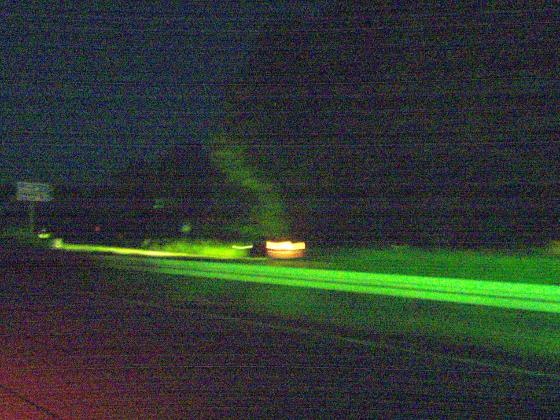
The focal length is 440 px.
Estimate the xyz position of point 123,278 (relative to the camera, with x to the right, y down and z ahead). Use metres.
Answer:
(-3.82, 1.63, 10.37)

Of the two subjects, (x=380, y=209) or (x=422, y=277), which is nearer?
(x=422, y=277)

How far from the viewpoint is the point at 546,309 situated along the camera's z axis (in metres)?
6.22

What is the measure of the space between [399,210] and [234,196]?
16932 millimetres

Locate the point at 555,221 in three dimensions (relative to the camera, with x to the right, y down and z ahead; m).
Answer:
(14.18, 0.59, 24.65)

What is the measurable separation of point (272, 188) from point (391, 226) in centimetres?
1097

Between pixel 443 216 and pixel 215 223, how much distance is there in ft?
84.6

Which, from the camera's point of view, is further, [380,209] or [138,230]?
[138,230]

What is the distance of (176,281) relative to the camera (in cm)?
940

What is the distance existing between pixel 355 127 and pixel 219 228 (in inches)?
934

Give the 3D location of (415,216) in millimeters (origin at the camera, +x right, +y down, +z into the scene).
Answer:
(7639, 378, 26159)

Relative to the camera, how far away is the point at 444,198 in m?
27.8

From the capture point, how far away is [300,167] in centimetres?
2806

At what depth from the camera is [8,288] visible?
388 inches

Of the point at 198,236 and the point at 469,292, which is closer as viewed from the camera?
the point at 469,292

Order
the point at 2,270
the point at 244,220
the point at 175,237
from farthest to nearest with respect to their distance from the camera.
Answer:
the point at 175,237 → the point at 244,220 → the point at 2,270

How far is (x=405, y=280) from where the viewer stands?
6.51 metres

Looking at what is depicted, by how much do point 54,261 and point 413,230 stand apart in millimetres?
20274

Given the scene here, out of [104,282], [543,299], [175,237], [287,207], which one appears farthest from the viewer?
[175,237]

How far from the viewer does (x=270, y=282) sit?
813cm

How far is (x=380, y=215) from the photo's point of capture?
28019 millimetres

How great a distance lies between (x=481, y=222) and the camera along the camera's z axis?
2579cm

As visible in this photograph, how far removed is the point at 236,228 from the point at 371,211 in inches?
639
